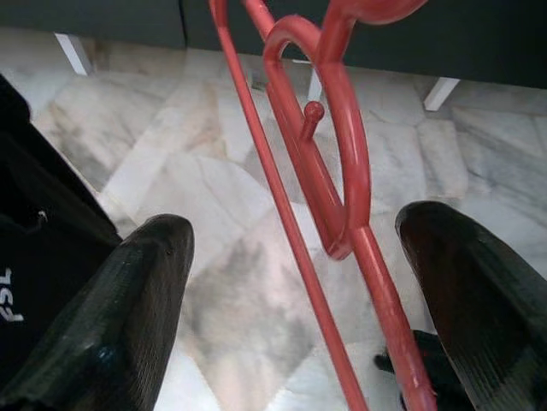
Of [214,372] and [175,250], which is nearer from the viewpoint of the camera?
[175,250]

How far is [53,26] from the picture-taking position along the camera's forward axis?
32.79 inches

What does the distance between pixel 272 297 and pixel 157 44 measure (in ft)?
2.213

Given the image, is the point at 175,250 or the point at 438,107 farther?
the point at 438,107

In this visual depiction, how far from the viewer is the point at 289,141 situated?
14.7cm

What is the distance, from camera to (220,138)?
1002 mm

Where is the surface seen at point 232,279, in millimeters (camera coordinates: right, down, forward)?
(-109, 181, 840)

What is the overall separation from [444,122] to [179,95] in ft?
2.750

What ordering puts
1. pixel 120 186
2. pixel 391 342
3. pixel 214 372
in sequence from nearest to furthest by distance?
pixel 391 342 < pixel 214 372 < pixel 120 186

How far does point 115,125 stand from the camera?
38.73 inches

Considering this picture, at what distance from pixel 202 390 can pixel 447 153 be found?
0.932m

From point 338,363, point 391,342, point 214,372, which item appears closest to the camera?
point 391,342

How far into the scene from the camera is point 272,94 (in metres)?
0.154

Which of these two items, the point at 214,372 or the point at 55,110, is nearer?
the point at 214,372

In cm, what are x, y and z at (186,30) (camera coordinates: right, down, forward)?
(-21.2, -40.9, 81.3)

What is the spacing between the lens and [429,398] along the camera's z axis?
0.084m

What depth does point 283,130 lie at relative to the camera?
151 mm

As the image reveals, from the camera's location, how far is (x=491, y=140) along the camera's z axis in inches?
43.28

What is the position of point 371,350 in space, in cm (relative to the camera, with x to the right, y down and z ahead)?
(22.0, 34.0, 80.7)

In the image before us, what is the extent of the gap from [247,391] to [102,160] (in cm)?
69.0

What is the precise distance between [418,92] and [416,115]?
0.103 m

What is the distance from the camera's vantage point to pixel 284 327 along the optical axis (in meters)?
0.809

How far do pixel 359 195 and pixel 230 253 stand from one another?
0.795 m
